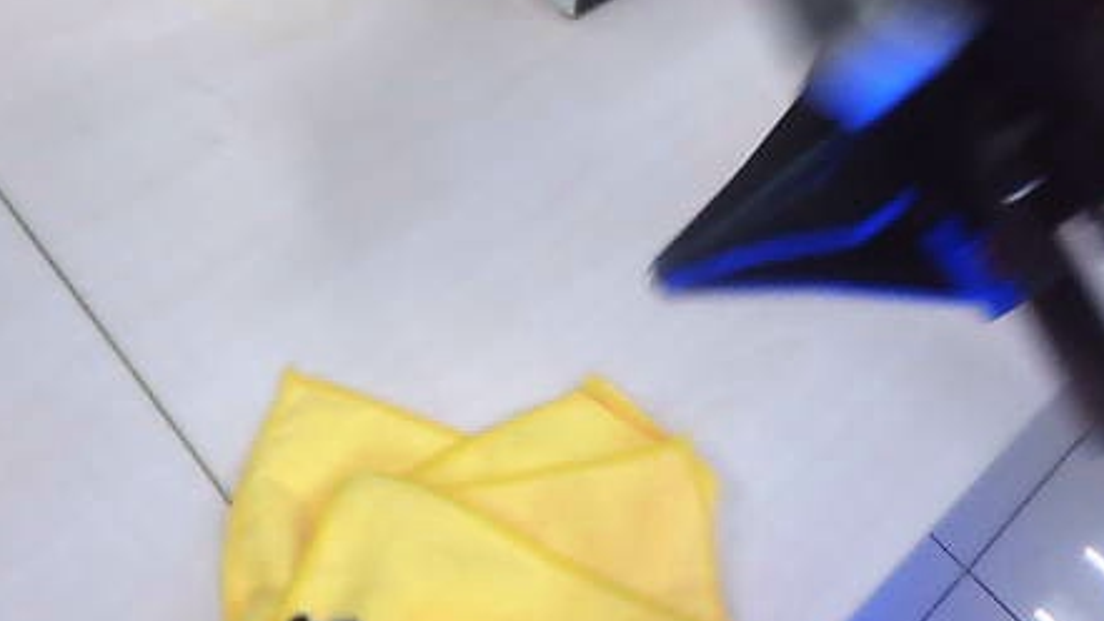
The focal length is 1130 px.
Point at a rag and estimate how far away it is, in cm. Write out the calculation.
Location: (474, 597)
Edge pixels: (221, 573), (721, 582)
Span in the image = sqrt((721 - 221)^2 + (582 - 573)^2) = 500 px
Actual span: about 21.0 cm
Depth = focal length * actual span / span in the image = 1130 * 21.0 / 500 = 47.5 cm
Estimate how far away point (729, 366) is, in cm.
55.1
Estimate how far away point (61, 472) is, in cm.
47.8
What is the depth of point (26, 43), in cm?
60.5
